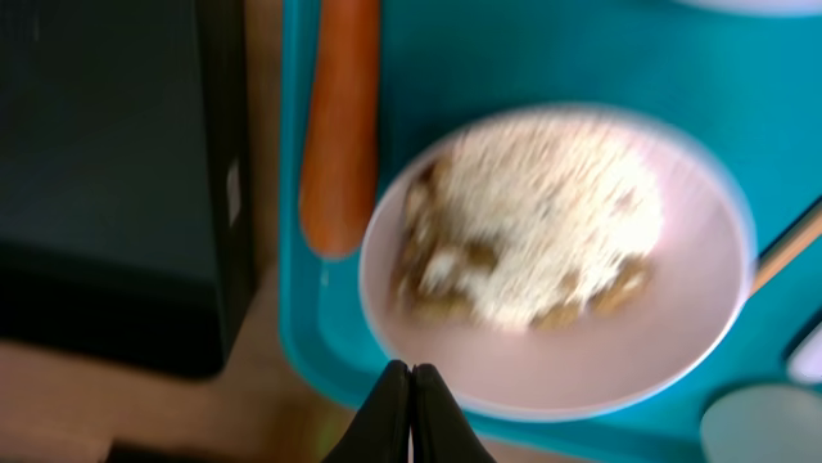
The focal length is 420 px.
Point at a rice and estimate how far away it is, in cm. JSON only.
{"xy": [549, 192], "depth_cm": 14.5}
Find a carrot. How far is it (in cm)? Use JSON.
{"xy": [338, 179], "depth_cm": 14.8}
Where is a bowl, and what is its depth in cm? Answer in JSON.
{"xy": [569, 373], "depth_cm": 17.0}
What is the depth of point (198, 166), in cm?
18.2
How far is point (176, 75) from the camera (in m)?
0.164
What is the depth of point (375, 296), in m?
0.152
